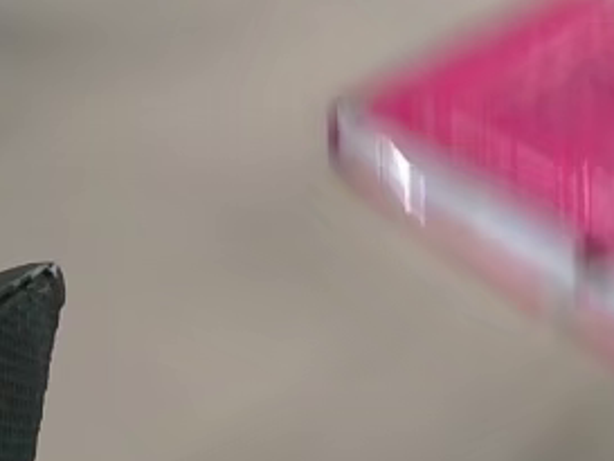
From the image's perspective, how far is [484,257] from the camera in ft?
0.81

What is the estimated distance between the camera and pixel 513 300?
0.24 metres

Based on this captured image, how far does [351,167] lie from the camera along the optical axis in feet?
0.90

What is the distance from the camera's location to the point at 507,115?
0.852ft

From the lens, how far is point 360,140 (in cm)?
26.6

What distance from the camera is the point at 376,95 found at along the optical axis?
269 mm

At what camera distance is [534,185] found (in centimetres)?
23.5

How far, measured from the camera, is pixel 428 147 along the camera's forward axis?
0.25m

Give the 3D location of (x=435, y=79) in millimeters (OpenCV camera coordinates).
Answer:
(40, -47, 272)

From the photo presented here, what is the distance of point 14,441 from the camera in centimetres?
8.6
